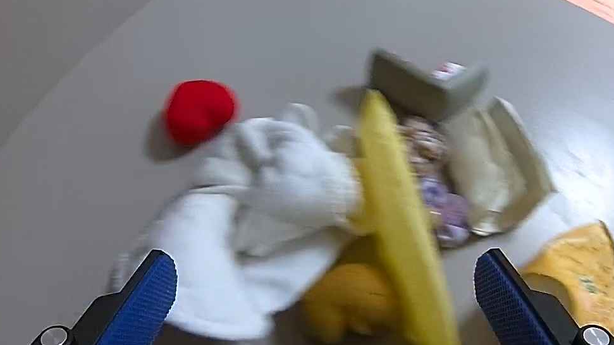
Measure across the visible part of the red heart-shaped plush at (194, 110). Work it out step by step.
Actual size ≈ 4.7 cm
Opposite edges: (168, 134), (224, 85)
Size in the image = √((224 - 168)² + (134 - 85)²) = 74 px
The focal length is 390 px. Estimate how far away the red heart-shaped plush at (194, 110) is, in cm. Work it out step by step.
Distance from the camera = focal length · actual size / size in the image = 390 · 4.7 / 74 = 24.8 cm
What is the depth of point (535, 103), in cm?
27.2
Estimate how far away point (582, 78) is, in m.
0.293
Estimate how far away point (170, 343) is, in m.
0.172
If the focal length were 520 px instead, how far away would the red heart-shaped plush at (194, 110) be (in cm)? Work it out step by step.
Distance from the camera = focal length · actual size / size in the image = 520 · 4.7 / 74 = 33.0 cm
